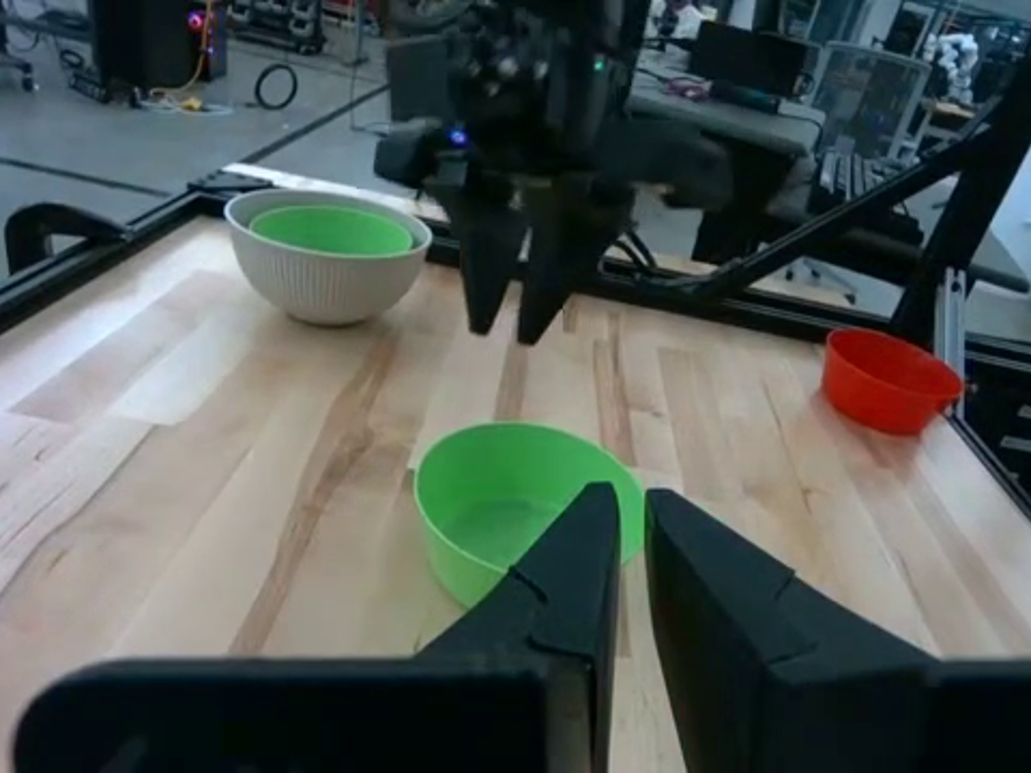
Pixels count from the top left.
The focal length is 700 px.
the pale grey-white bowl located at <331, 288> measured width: 13 cm
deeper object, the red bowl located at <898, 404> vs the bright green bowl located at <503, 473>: the red bowl
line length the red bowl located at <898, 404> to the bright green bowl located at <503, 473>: 36 cm
